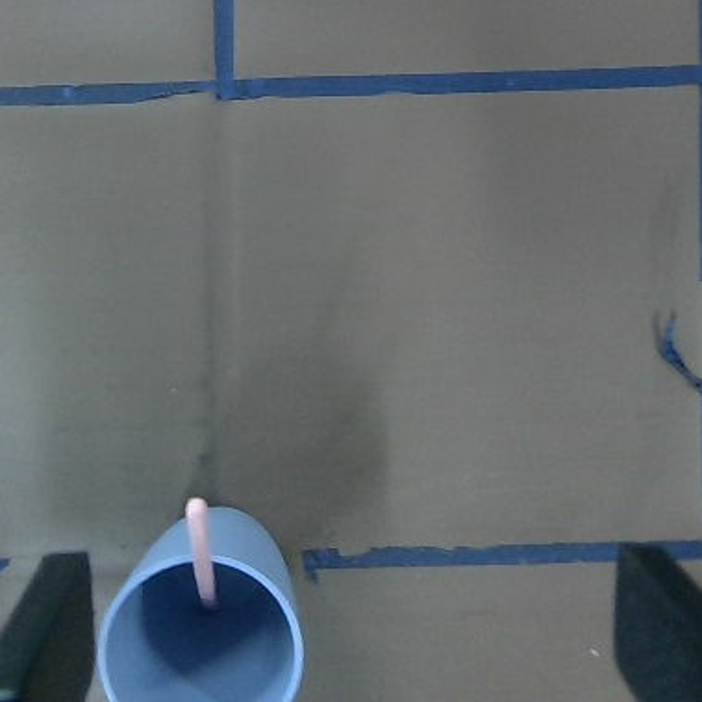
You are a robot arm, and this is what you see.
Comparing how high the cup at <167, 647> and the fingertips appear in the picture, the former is lower.
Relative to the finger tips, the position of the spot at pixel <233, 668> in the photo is lower.
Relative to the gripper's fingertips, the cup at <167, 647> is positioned 0.066m left, 0.139m down and 0.218m forward.
